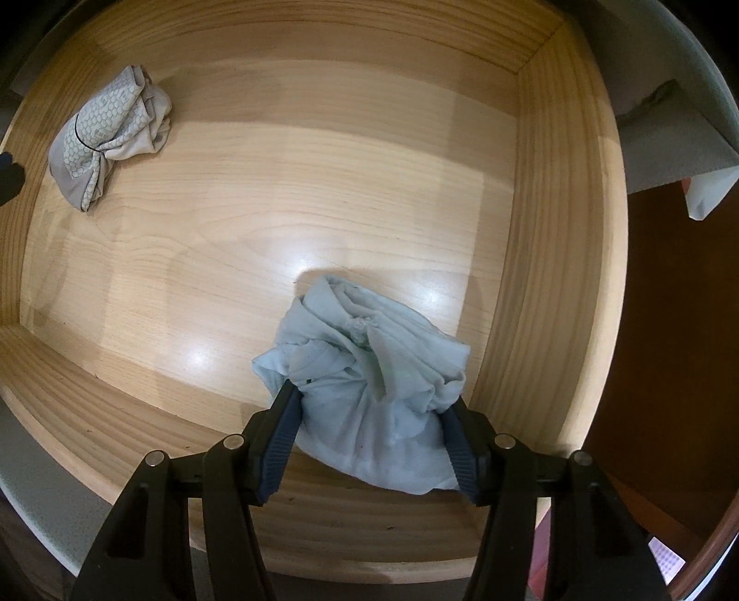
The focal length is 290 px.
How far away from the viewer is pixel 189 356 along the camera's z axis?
0.113m

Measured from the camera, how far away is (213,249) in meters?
0.110

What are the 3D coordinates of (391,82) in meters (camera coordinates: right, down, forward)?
(0.012, -0.114, 0.106)

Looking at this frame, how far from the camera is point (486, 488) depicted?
0.197ft

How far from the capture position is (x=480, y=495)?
0.060 m

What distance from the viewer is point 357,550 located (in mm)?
86

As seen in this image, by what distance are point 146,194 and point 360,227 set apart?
0.368 ft

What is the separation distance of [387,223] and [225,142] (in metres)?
0.087

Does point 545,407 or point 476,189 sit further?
point 476,189

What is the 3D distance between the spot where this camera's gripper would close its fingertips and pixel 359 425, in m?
0.038

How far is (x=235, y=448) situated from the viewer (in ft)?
0.219

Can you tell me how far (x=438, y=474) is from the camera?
90 mm

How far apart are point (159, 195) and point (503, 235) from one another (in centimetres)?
16.7

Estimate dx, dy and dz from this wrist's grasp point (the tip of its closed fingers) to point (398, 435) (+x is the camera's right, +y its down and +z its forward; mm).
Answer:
(10, 4, -40)

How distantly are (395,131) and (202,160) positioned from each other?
0.299 feet

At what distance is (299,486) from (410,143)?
167 mm

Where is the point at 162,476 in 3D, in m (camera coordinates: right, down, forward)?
(-0.055, 0.044, 0.052)

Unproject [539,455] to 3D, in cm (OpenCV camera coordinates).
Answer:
(5.2, 4.3, 6.7)

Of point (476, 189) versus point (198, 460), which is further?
point (476, 189)

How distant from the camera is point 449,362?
0.310 ft

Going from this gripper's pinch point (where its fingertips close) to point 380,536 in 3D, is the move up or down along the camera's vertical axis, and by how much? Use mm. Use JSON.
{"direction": "down", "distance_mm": 60}

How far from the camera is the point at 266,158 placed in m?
0.107

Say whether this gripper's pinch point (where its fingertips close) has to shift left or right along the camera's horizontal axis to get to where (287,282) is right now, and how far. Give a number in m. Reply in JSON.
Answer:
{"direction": "left", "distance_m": 0.033}

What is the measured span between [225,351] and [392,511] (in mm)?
108

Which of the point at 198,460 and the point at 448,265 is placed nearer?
the point at 198,460
